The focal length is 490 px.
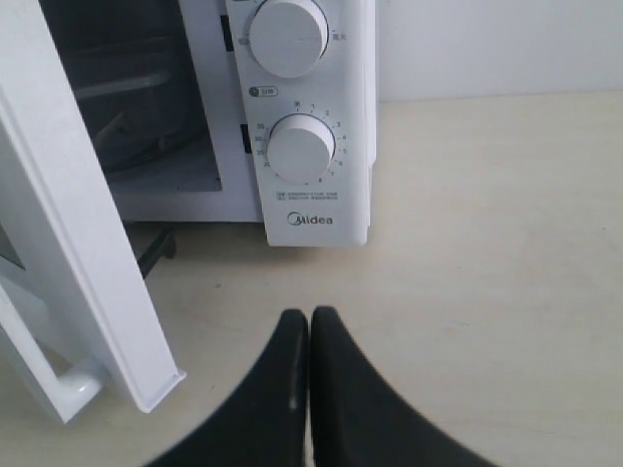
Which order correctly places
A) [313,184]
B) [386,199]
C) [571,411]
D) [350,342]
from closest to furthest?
[350,342], [571,411], [313,184], [386,199]

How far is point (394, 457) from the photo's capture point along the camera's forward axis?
6.2 centimetres

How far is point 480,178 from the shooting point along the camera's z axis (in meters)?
0.489

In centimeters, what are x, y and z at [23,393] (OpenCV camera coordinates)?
(-18.8, 10.4, 33.1)

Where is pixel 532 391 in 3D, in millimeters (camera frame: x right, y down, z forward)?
(130, 93, 299)

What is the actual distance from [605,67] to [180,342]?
0.581 m

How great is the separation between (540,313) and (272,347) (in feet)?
0.987

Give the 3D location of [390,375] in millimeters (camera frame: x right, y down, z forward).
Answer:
(50, 89, 316)

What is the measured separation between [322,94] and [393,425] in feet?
0.887

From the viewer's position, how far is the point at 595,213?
0.429 meters

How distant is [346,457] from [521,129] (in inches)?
22.54

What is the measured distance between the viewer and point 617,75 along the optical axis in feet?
1.972

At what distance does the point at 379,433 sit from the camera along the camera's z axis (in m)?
0.069

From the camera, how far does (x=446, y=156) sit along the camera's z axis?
0.531 meters

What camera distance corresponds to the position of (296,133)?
32.2 centimetres

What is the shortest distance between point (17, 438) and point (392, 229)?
0.308 metres

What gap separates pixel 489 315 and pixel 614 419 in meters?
0.093

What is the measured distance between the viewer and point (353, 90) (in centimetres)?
31.4

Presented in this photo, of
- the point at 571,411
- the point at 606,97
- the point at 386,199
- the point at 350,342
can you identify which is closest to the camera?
the point at 350,342

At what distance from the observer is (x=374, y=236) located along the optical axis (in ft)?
1.413

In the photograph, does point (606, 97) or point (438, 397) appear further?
point (606, 97)

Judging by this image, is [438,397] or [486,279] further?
[486,279]

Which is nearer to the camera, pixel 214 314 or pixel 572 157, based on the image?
pixel 214 314
